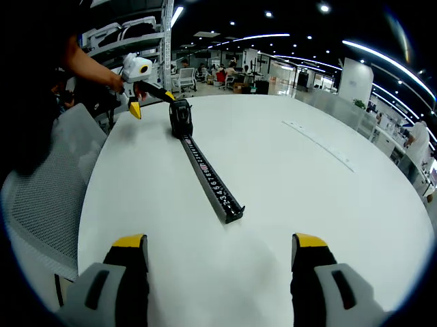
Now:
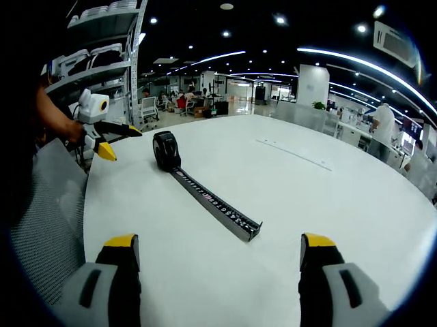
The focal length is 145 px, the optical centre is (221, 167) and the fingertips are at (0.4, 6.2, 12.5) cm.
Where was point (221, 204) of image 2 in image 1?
[214, 177]
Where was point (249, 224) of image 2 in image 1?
[232, 205]
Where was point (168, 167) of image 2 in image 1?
[179, 134]
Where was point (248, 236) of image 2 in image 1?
[226, 217]
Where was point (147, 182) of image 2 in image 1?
[156, 144]
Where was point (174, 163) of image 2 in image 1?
[186, 130]
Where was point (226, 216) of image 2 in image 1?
[212, 191]
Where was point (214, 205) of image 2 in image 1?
[205, 177]
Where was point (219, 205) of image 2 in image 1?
[211, 178]
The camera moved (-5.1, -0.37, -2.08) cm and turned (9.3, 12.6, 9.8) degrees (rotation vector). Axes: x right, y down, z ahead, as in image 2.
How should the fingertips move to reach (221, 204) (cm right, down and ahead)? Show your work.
Same point in image 1: (214, 177)
Lens distortion: small
Without the rotation = (214, 177) rotated by (-9.3, -12.6, -9.8) degrees = (185, 206)
Disparity in x = 185 - 221 = -36 px
Pixels from centre = 185 - 221 = -36 px
Depth = (focal length * move right - pixels from centre * move ahead) / disparity = (145 * (-5.1) - (-36) * (-2.08)) / (-36) = (-739.5 - 74.88) / (-36) = -814.38 / (-36) = 22.6 cm
Right of the camera = (x - centre x) * depth / focal length = (221 - 221) * 22.6 / 145 = 0.0 cm
Down from the camera = (y - centre y) * depth / focal length = (204 - 167) * 22.6 / 145 = 5.8 cm
Offset = (right, down, depth) - fingertips = (0.0, 5.8, 22.6) - (0.4, 6.2, 12.5) = (-0.4, -0.4, 10.1) cm
Between the fingers? no
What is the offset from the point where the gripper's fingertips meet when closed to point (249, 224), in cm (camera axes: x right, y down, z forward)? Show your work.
Same point in image 1: (232, 205)
Lens distortion: small
Without the rotation = (232, 205) rotated by (-9.3, -12.6, -9.8) degrees = (209, 232)
Disparity in x = 209 - 249 = -40 px
Pixels from centre = 209 - 221 = -12 px
Depth = (focal length * move right - pixels from centre * move ahead) / disparity = (145 * (-5.1) - (-12) * (-2.08)) / (-40) = (-739.5 - 24.96) / (-40) = -764.46 / (-40) = 19.1 cm
Right of the camera: about 4.0 cm
Down from the camera: about 8.1 cm
Offset = (right, down, depth) - fingertips = (4.0, 8.1, 19.1) - (0.4, 6.2, 12.5) = (3.6, 1.9, 6.6) cm
Between the fingers? no
